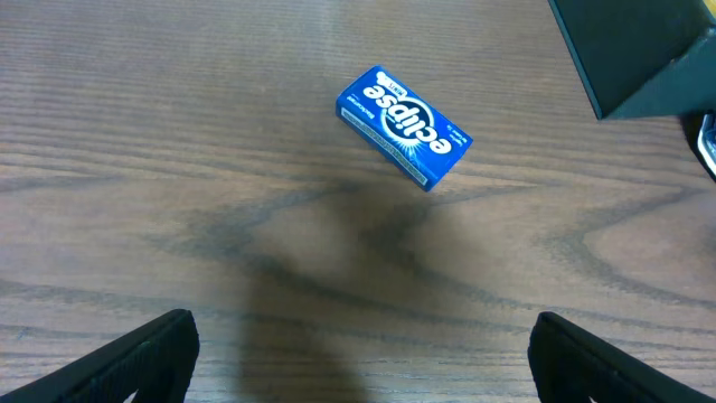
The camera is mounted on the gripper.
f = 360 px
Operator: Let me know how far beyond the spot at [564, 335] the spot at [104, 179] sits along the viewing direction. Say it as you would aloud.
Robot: thirteen centimetres
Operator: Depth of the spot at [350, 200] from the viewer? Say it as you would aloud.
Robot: twenty-two centimetres
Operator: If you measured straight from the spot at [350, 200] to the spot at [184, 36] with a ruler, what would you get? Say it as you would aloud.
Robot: seventeen centimetres
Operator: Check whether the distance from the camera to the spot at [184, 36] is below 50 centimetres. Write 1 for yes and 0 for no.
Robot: 1
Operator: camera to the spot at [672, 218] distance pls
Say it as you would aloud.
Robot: twenty-three centimetres
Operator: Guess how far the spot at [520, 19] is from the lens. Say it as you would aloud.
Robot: twenty-eight centimetres
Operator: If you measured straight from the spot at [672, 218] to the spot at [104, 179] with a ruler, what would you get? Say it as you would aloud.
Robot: thirty-five centimetres
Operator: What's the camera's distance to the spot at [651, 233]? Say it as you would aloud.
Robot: twenty-two centimetres
